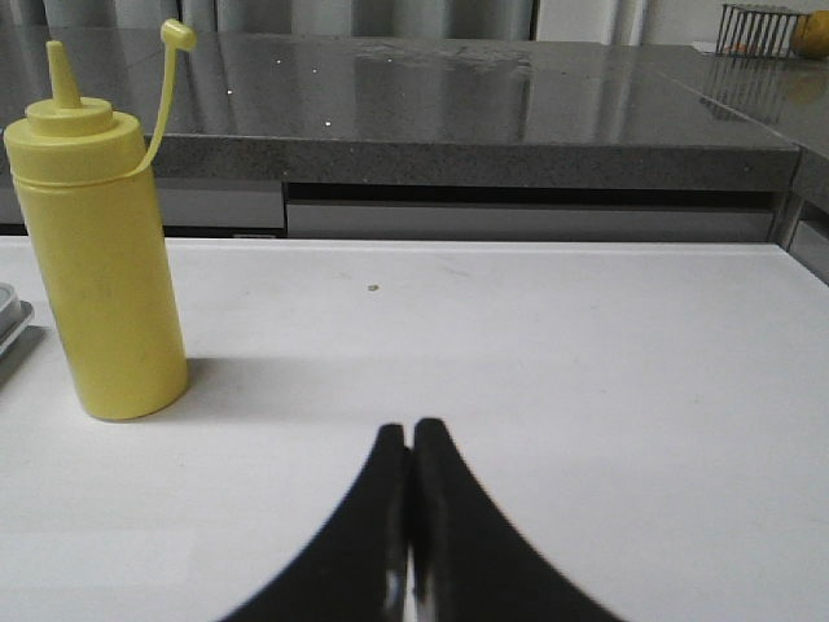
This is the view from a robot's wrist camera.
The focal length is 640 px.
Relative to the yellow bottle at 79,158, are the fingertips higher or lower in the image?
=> Lower.
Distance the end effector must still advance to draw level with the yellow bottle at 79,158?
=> 199 mm.
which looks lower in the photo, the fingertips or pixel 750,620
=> Pixel 750,620.
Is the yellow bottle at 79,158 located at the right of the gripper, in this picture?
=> No.
